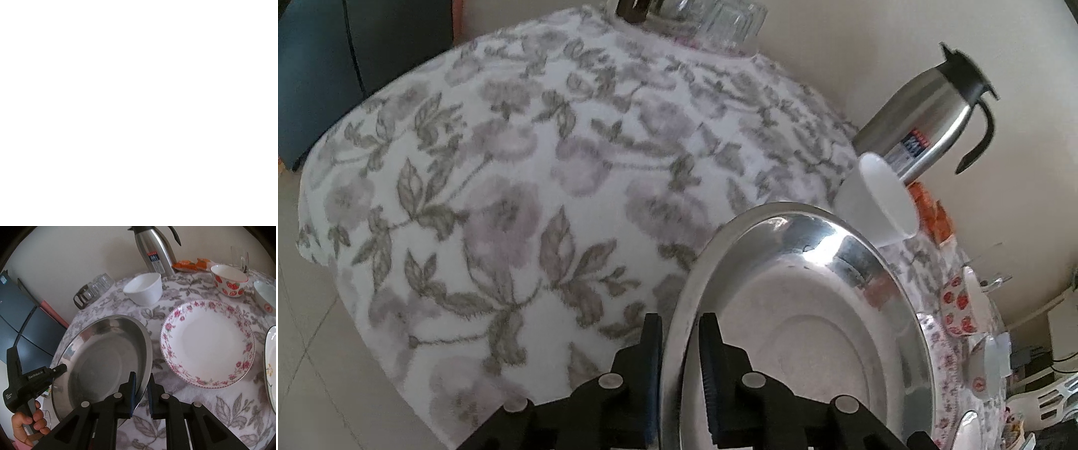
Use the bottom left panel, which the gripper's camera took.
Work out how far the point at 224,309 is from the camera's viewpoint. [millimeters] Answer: About 157 millimeters
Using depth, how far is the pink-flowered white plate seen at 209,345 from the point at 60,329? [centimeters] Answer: About 158 centimeters
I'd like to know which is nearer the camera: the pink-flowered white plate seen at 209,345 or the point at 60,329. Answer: The pink-flowered white plate seen at 209,345
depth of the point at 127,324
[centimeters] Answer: About 19 centimeters
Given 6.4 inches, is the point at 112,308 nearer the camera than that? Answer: No
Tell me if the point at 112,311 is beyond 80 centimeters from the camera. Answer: No
